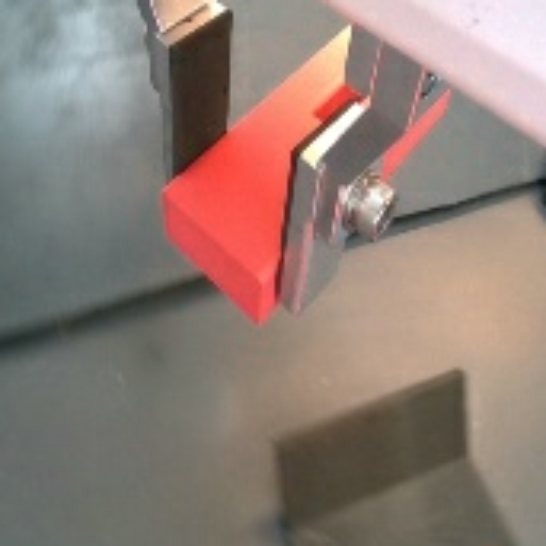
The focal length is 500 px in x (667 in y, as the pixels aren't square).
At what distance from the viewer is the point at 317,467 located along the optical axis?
0.889 ft

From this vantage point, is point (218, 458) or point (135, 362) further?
point (135, 362)

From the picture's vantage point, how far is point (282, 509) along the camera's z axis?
0.281m

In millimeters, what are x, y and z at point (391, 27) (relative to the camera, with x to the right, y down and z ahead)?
(17, -27, 78)

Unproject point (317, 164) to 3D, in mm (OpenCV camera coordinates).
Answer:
(9, -18, 112)

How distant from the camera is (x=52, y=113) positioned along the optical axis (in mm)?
314

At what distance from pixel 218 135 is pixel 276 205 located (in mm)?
29

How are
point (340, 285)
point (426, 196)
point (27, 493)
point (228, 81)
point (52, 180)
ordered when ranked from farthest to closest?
1. point (426, 196)
2. point (340, 285)
3. point (52, 180)
4. point (27, 493)
5. point (228, 81)

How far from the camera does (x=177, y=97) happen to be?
0.469 feet

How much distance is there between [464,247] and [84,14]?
30.7 centimetres

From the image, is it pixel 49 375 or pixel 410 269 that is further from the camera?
pixel 410 269

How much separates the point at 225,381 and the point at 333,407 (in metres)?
0.070

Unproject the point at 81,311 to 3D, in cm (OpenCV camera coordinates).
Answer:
(-12.8, 1.9, 32.3)

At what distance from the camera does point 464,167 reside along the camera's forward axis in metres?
0.431

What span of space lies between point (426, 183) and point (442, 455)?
17.8 cm

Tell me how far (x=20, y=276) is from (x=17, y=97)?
3.35 inches

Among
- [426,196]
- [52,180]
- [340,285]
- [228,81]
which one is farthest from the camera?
[426,196]

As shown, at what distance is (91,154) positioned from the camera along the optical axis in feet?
1.059

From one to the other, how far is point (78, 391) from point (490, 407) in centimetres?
26.5

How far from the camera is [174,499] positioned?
0.902 feet

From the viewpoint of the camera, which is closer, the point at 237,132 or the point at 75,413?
the point at 237,132

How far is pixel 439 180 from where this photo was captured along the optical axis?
422 millimetres

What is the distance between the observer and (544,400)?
0.345 meters
